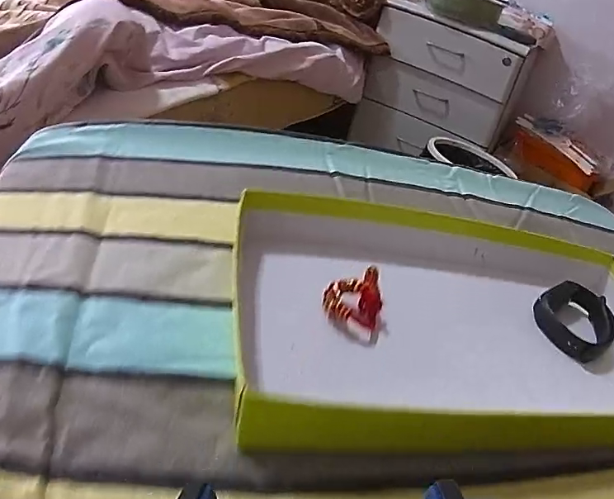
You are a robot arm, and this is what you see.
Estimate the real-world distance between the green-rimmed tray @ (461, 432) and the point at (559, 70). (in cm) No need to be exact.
161 cm
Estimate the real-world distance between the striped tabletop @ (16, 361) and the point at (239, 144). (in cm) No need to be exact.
26 cm
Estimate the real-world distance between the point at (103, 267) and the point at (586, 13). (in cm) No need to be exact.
169 cm
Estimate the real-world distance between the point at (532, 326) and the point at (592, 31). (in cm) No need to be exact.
155 cm
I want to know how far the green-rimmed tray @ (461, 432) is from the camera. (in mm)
191 mm
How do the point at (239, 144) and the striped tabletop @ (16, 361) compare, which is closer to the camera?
the striped tabletop @ (16, 361)
